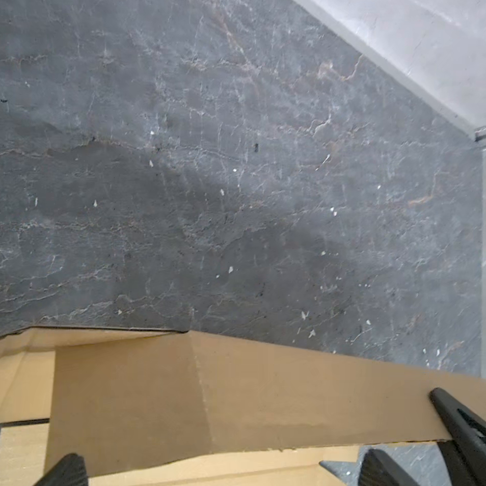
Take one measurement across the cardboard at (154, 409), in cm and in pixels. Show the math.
Real span ≈ 4.4 cm
Edge pixels: (154, 331), (155, 465)
Apparent span = √((155 - 154)² + (465 - 331)²) = 134 px
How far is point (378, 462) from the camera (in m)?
0.088
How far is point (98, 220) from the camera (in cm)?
25.7
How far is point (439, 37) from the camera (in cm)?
48.7
